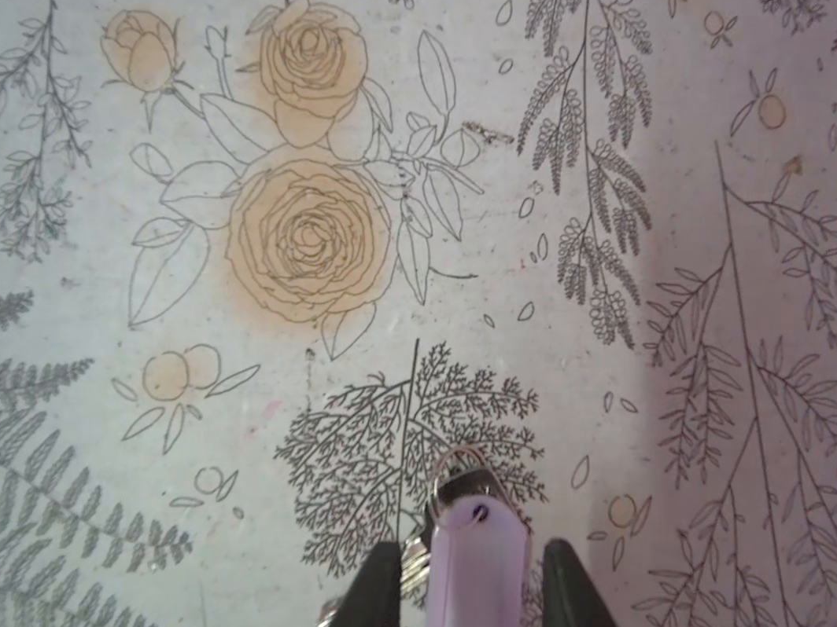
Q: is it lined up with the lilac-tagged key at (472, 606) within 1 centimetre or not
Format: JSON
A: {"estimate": false}
